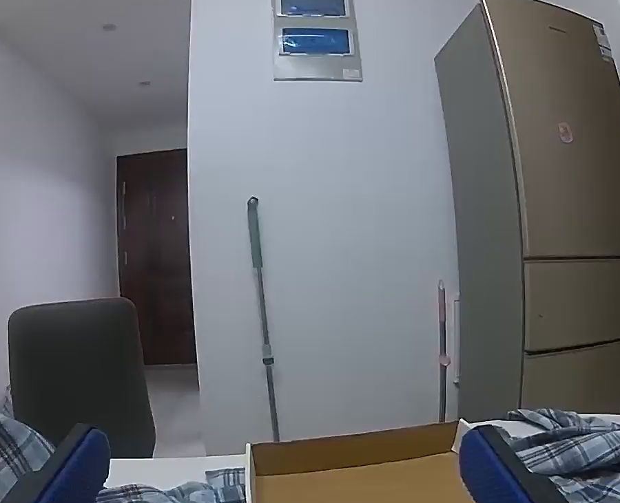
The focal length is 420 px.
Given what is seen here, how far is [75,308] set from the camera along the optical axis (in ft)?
2.955

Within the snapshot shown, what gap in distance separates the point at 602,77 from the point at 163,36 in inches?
94.91

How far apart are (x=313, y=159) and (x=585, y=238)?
3.075 ft

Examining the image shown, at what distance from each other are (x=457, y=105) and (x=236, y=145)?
2.614 feet

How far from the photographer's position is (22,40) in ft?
6.237

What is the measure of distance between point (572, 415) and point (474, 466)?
52.5 cm

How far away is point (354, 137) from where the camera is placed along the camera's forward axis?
1502 millimetres

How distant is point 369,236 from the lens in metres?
1.487

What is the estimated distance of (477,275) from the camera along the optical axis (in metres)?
1.332

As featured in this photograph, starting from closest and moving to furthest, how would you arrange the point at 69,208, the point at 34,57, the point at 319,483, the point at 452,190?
the point at 319,483, the point at 452,190, the point at 34,57, the point at 69,208

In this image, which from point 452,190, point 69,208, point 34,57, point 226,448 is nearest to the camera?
point 226,448

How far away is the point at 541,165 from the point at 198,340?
1.225 metres

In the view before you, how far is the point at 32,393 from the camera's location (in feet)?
2.746

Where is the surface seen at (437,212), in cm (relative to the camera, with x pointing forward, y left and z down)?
(151.2, -46.7, -14.9)

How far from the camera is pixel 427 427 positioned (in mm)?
424

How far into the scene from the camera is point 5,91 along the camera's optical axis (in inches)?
76.53

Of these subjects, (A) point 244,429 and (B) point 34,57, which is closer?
(A) point 244,429

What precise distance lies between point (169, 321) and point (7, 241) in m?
2.103

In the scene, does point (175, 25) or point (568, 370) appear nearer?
point (568, 370)

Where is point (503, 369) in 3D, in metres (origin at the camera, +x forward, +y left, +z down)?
(1.147, -0.588, 0.338)

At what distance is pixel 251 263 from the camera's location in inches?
56.92

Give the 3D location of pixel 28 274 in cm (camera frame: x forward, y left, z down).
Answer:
(227.8, 179.2, 9.5)
